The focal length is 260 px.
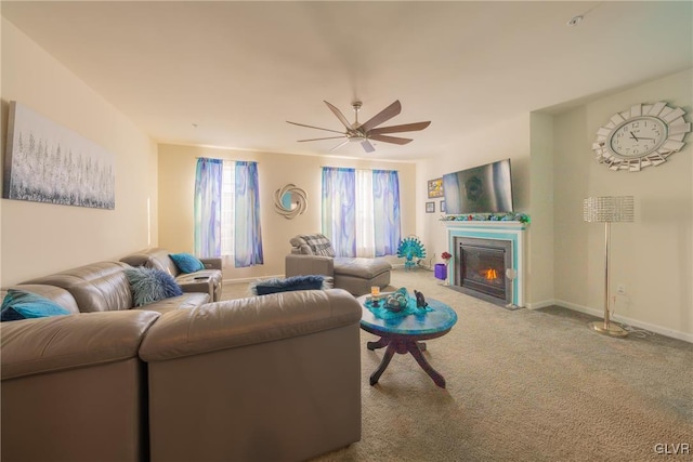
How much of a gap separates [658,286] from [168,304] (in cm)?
473

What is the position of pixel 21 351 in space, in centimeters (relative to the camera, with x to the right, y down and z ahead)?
(-104, 39, 83)

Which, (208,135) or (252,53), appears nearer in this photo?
(252,53)

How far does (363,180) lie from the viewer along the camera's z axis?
5852 mm

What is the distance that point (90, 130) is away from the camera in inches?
100

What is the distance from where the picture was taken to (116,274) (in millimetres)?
2240

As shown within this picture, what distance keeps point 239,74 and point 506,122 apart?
3.51 metres

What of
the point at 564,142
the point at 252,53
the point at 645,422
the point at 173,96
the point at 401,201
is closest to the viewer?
the point at 645,422

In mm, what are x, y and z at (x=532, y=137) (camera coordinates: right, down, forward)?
(2415, -1211, 3348)

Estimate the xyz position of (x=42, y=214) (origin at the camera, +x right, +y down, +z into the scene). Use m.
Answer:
(-2.30, -0.12, 1.95)

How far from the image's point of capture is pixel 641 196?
8.96 ft

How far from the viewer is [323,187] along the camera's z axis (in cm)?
545

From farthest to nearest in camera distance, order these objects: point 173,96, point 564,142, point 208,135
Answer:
point 208,135
point 564,142
point 173,96

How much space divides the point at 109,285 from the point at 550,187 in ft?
16.3

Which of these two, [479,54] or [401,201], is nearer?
[479,54]

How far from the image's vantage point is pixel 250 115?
3.30 metres

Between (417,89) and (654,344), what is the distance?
3335mm

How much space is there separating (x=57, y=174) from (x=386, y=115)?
276 cm

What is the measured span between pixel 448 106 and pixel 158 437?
3750mm

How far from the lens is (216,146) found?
4711mm

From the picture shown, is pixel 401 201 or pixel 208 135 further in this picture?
pixel 401 201

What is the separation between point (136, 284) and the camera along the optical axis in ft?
7.56

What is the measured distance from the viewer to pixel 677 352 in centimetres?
226
